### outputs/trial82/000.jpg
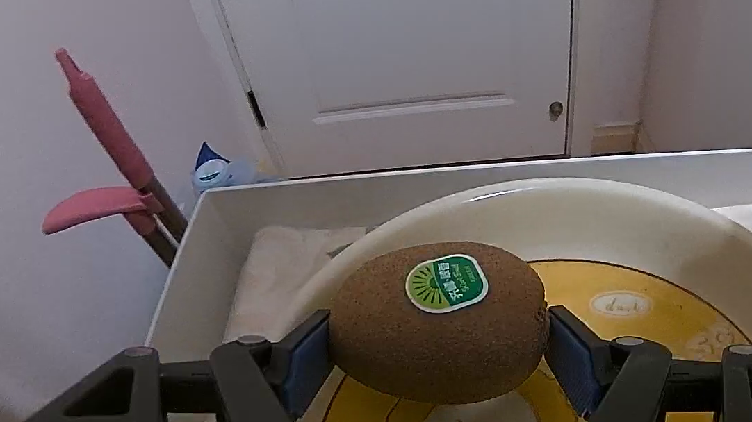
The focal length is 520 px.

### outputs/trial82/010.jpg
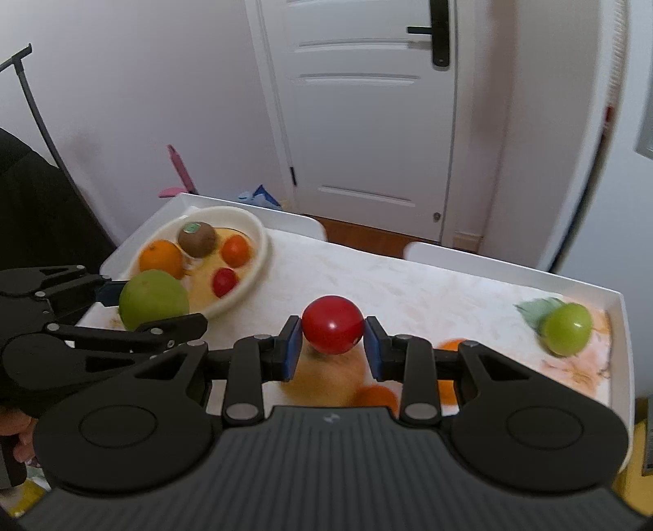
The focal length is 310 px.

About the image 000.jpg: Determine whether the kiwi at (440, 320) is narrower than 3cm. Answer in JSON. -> {"result": false}
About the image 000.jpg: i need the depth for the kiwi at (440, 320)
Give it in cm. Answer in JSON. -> {"result_cm": 12.2}
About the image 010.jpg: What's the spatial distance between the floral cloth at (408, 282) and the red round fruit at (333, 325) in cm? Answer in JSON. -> {"result_cm": 21.0}
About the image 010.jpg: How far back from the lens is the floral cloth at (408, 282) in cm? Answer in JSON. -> {"result_cm": 32.4}
